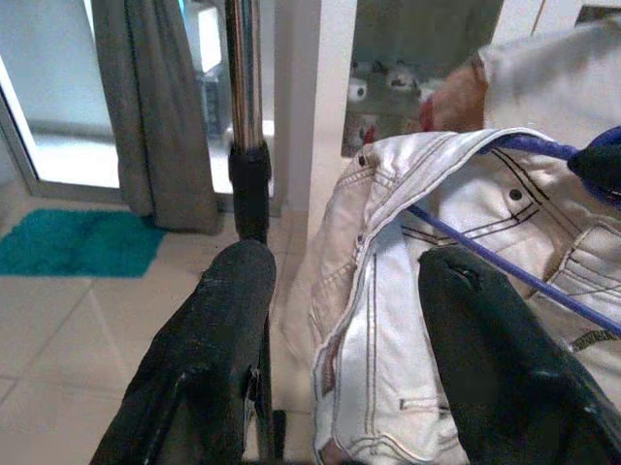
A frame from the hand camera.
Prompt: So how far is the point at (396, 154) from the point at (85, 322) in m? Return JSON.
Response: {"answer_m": 1.000}

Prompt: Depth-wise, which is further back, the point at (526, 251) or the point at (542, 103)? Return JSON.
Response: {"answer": "point at (542, 103)"}

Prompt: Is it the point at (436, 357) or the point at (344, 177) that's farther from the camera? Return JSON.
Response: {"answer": "point at (344, 177)"}

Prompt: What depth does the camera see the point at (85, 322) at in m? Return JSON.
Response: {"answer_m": 0.992}

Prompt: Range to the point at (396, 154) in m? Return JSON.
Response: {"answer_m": 0.280}

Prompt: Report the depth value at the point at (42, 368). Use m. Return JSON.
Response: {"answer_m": 0.894}

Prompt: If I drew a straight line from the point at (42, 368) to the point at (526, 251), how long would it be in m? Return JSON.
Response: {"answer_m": 1.040}

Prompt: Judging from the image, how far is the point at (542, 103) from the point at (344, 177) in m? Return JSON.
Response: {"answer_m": 0.182}

